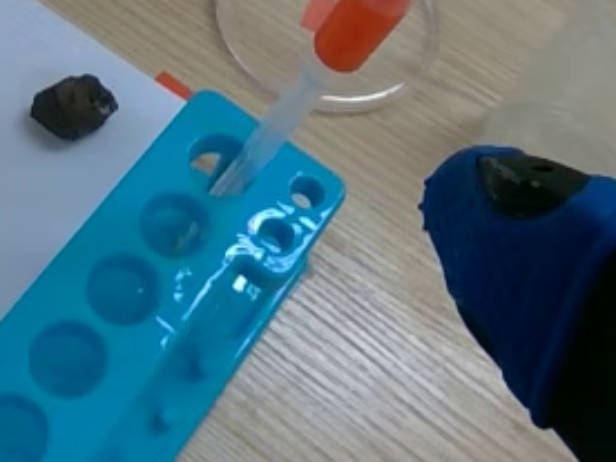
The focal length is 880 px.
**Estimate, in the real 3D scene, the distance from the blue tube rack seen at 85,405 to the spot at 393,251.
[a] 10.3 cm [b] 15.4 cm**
b

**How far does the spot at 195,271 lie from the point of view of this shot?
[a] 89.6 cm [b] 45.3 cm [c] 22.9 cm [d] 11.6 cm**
c

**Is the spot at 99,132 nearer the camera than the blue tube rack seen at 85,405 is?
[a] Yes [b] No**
b

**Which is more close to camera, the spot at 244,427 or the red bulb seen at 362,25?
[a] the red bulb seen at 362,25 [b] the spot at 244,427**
a

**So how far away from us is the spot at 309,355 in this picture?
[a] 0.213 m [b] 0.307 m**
b

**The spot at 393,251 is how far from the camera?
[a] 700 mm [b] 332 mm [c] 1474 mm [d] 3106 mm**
b

